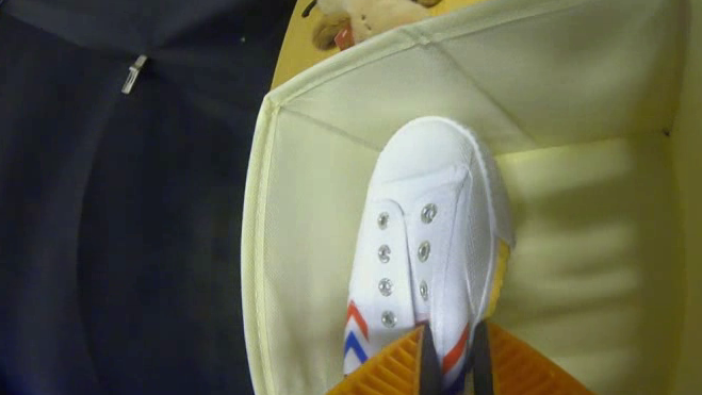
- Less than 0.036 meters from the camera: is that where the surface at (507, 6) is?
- no
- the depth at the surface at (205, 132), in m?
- 0.803 meters
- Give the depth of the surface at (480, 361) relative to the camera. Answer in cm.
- 10.1 centimeters
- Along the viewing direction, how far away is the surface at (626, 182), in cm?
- 17.5 centimeters
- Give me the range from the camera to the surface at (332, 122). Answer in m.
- 0.196 meters
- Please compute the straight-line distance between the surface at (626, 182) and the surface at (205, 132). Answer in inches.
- 33.4 inches
